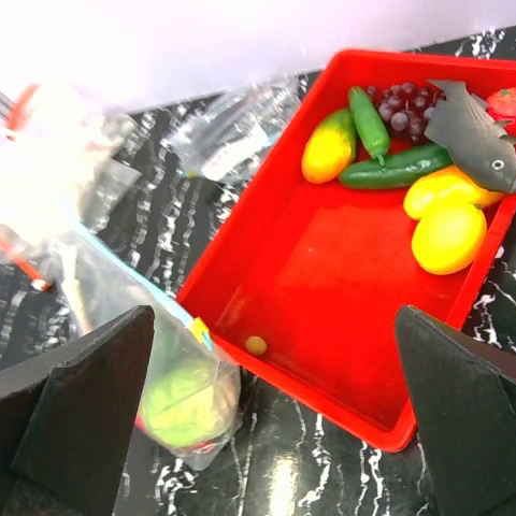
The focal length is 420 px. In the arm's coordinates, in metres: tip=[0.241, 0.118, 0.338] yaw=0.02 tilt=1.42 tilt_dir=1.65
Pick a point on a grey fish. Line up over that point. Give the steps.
Grey fish: pixel (473, 134)
Going straight down, the gripper lands at: (391, 426)
Gap right in the picture ≈ 0.123 m
Gap up in the picture ≈ 0.265 m
Picture right, in the arm's axes = (cos(yaw), sin(yaw)) = (cos(0.02), sin(0.02)) = (1.000, 0.020)
Picture up, in the arm's axes = (-sin(yaw), cos(yaw)) = (-0.020, 1.000)
Move = gap right * picture right + gap up * picture up = 0.123 * (1.000, 0.020) + 0.265 * (-0.020, 1.000) = (0.118, 0.267) m
Target = tip + move = (0.241, 0.118) + (0.118, 0.267) = (0.359, 0.385) m
Length of the move = sqrt(0.118^2 + 0.267^2) = 0.292 m
Lined up already (within 0.02 m)? 0.292 >= 0.02, so no
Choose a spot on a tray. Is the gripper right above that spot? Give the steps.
Tray: pixel (285, 194)
Going straight down, the gripper lands at: (391, 426)
Gap right in the picture ≈ -0.105 m
Gap up in the picture ≈ 0.311 m
Picture right, in the arm's axes = (cos(yaw), sin(yaw)) = (cos(0.02), sin(0.02)) = (1.000, 0.020)
Picture up, in the arm's axes = (-sin(yaw), cos(yaw)) = (-0.020, 1.000)
Move = gap right * picture right + gap up * picture up = -0.105 * (1.000, 0.020) + 0.311 * (-0.020, 1.000) = (-0.111, 0.309) m
Target = tip + move = (0.241, 0.118) + (-0.111, 0.309) = (0.130, 0.427) m
Length of the move = sqrt((-0.111)^2 + 0.309^2) = 0.328 m
Lined up (within 0.02 m)? 0.328 >= 0.02, so no
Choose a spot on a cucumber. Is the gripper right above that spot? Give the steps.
Cucumber: pixel (395, 169)
Going straight down, the gripper lands at: (391, 426)
Gap right in the picture ≈ 0.041 m
Gap up in the picture ≈ 0.290 m
Picture right, in the arm's axes = (cos(yaw), sin(yaw)) = (cos(0.02), sin(0.02)) = (1.000, 0.020)
Picture up, in the arm's axes = (-sin(yaw), cos(yaw)) = (-0.020, 1.000)
Move = gap right * picture right + gap up * picture up = 0.041 * (1.000, 0.020) + 0.290 * (-0.020, 1.000) = (0.035, 0.291) m
Target = tip + move = (0.241, 0.118) + (0.035, 0.291) = (0.276, 0.409) m
Length of the move = sqrt(0.035^2 + 0.291^2) = 0.293 m
Lined up (within 0.02 m)? 0.293 >= 0.02, so no
